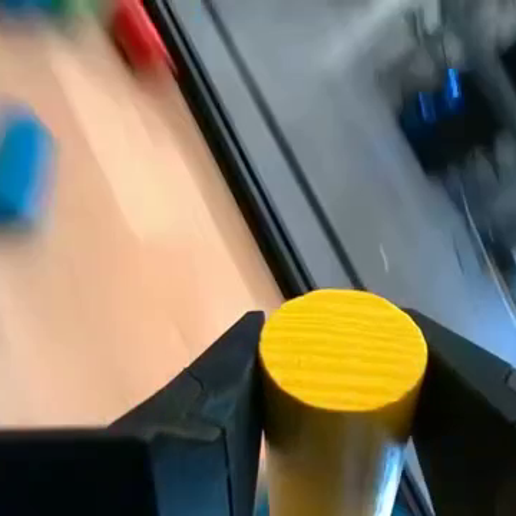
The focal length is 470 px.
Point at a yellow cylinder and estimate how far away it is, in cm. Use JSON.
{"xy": [343, 349], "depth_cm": 8.1}
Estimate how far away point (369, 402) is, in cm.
7.2
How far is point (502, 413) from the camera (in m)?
0.06
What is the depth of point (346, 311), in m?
0.09
